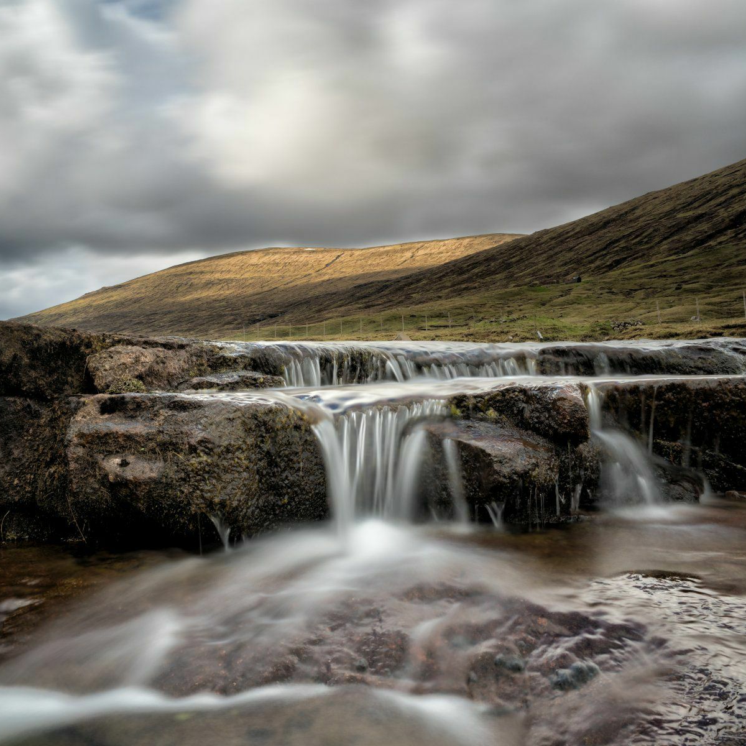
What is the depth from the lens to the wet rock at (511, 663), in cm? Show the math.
Opposite edges: (494, 657), (524, 667)
True size across the view ≈ 21.5 cm
Size in pixels = √((524 - 494)² + (667 - 657)²) = 32 px
Focal length ≈ 490 px
Depth = focal length · true size / size in pixels = 490 · 21.5 / 32 = 329.2 cm
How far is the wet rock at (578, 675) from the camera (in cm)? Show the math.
Opposite edges: (551, 685), (598, 666)
True size across the view ≈ 31.6 cm
Size in pixels = √((598 - 551)² + (685 - 666)²) = 51 px
Depth = focal length · true size / size in pixels = 490 · 31.6 / 51 = 303.6 cm
